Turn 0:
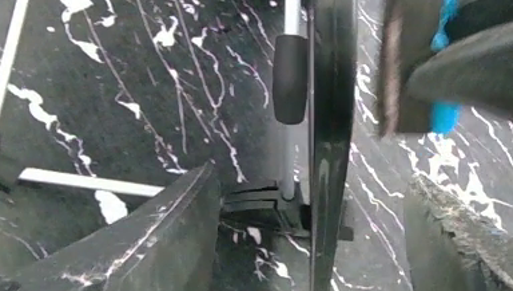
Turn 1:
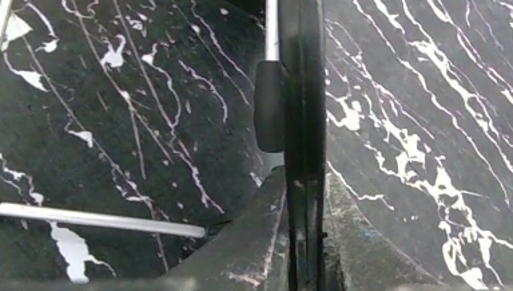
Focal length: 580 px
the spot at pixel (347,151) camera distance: 34.9 centimeters.
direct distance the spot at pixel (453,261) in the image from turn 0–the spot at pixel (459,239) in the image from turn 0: 0.4 centimeters.
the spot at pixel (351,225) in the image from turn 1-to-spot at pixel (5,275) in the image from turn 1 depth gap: 12.0 centimeters.
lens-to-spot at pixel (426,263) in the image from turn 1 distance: 34.5 centimeters.
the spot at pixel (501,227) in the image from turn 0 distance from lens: 38.5 centimeters.
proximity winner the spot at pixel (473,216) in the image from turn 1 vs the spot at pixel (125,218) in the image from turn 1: The spot at pixel (125,218) in the image from turn 1.
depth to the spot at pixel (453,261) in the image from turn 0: 9.4 centimeters.
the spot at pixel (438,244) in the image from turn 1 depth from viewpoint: 35.8 centimeters.
